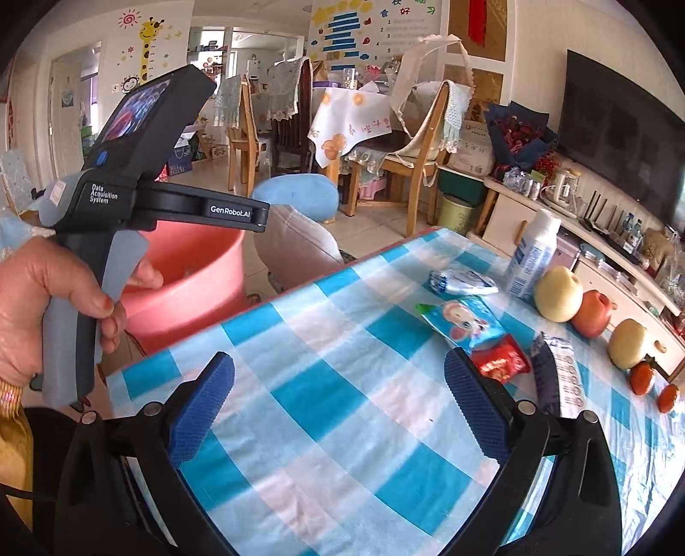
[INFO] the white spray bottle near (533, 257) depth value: 28.6 cm
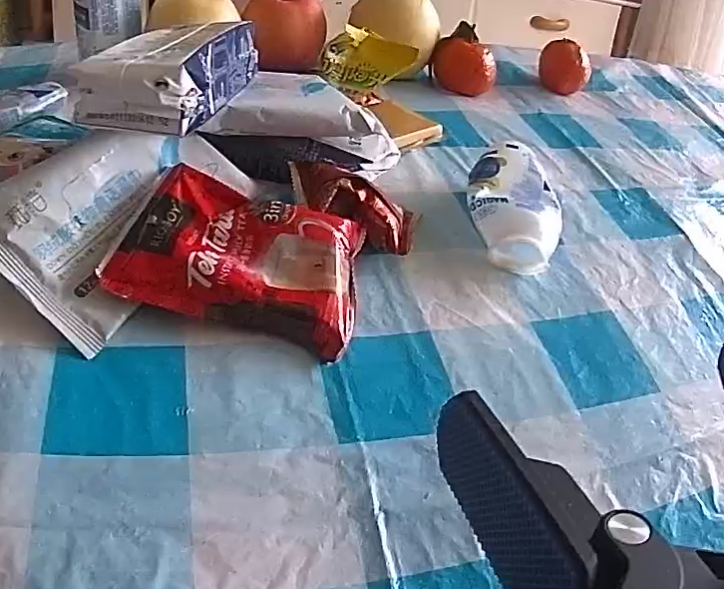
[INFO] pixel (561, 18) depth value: 161.5 cm
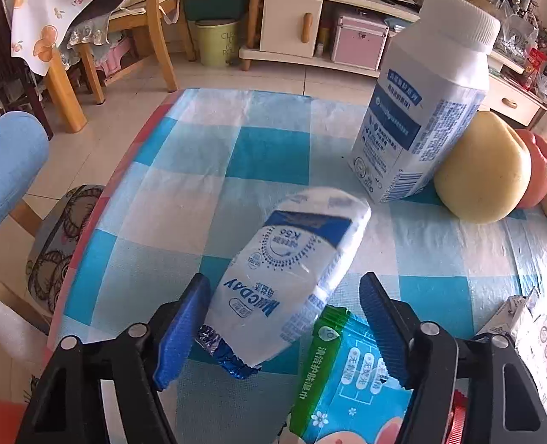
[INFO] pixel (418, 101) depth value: 9.7 cm
